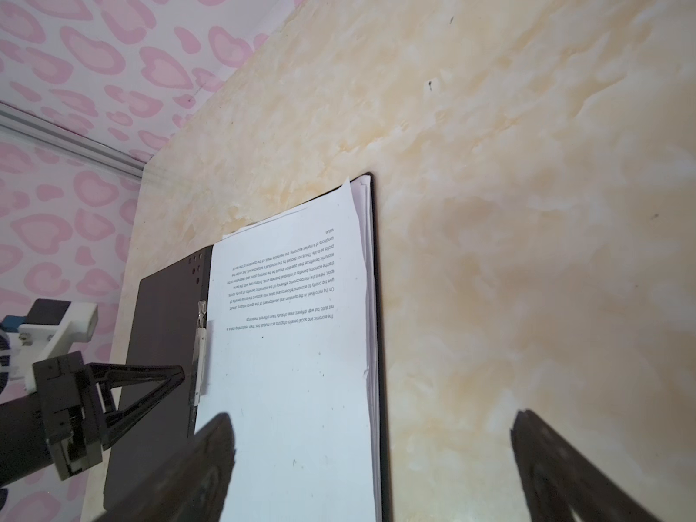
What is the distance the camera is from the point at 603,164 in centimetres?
13.4

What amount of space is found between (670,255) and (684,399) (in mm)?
54

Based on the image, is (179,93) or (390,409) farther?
(179,93)

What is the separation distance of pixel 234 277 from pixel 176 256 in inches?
7.15

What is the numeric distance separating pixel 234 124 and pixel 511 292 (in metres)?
0.405

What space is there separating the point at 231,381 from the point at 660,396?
307mm

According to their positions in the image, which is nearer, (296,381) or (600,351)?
(600,351)

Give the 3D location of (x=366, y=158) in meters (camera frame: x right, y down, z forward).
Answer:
(0.016, -0.079, 0.240)

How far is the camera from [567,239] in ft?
0.454

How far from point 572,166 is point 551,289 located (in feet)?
0.202

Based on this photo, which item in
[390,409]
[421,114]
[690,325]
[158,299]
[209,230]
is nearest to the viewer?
[690,325]

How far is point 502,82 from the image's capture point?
176 mm

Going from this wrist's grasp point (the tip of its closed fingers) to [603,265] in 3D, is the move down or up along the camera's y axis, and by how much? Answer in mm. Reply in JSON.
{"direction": "up", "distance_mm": 49}

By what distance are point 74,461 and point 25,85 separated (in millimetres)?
593

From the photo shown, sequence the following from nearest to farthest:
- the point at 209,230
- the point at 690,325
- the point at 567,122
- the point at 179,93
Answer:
the point at 690,325 < the point at 567,122 < the point at 209,230 < the point at 179,93

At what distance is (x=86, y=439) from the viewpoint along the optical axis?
0.256 m

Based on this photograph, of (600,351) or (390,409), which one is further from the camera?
(390,409)

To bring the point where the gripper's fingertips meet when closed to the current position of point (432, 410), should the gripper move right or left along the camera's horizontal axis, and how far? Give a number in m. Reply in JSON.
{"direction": "right", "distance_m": 0.042}

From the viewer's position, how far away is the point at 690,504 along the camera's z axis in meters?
0.097

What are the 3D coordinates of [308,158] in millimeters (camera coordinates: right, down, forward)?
(-38, -95, 292)

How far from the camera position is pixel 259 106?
14.99 inches

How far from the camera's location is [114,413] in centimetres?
27.4

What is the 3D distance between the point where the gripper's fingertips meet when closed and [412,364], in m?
0.092

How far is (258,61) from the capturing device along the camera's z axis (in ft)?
1.339

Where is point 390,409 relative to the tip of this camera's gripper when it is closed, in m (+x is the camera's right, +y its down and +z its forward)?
(0.020, 0.038, 0.089)

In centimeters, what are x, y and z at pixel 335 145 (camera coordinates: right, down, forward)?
(-1.1, -9.9, 26.9)

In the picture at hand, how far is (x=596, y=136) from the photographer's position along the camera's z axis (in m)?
0.138
